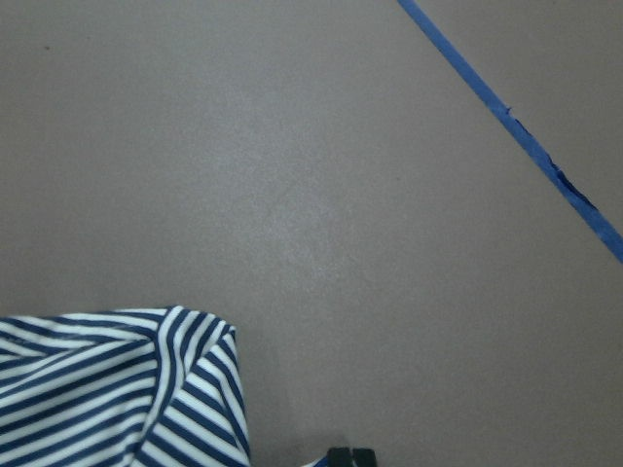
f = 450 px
Query: Seen from the camera, which is farther off, the point at column 470, row 185 or the point at column 140, row 417?
Result: The point at column 470, row 185.
Query: Range to the point at column 202, row 188?
Result: 21.6 cm.
Query: Can you tell me whether the point at column 454, row 163 or the point at column 33, row 309 is closer to the camera?
Result: The point at column 33, row 309.
Query: Estimate depth: the point at column 540, row 288.
Result: 19.9 cm.
Query: Say the depth of the point at column 457, row 52.
Result: 27.2 cm.
Query: What's the distance between the point at column 33, row 309 and the point at column 202, row 188?
Result: 8.7 cm.
